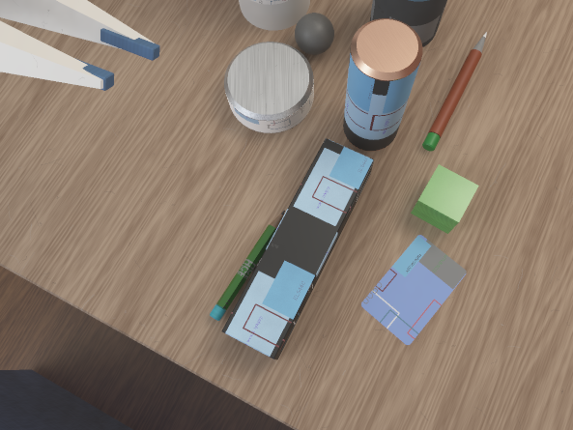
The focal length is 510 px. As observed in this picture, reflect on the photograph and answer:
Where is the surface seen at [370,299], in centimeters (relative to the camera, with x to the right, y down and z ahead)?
(7.4, 7.4, 44.5)

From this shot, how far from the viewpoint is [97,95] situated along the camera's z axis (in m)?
0.522

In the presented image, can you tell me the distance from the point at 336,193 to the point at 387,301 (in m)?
0.105

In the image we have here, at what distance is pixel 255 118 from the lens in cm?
46.8

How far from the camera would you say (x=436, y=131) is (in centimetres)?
47.4

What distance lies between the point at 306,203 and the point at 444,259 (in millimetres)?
136

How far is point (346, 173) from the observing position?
441 millimetres

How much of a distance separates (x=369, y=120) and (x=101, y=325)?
1.015 m

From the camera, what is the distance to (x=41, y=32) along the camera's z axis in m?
0.548

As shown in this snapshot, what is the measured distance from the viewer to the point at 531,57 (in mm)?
504

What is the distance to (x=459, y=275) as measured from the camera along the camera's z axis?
44.6 centimetres

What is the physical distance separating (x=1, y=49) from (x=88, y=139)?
0.273 m

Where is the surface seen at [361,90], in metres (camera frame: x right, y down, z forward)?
(0.058, -0.096, 0.386)

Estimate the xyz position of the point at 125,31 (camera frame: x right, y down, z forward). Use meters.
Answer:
(-0.091, -0.104, 0.290)

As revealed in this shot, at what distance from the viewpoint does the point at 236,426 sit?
1.148 meters

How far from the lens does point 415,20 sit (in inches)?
18.16
